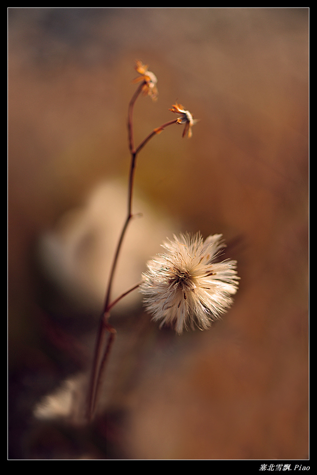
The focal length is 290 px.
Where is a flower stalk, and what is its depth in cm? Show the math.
Location: (103, 322)
Endpoints: (89, 419), (146, 67)
Size in pixels = √((146 - 89)² + (419 - 67)²) = 357 px
Actual size ≈ 9.0 cm
Depth = focal length × actual size / size in pixels = 290 × 9.0 / 357 = 7.3 cm
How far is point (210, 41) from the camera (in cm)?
8.7
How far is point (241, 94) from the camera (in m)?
0.089
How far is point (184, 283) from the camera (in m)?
0.056
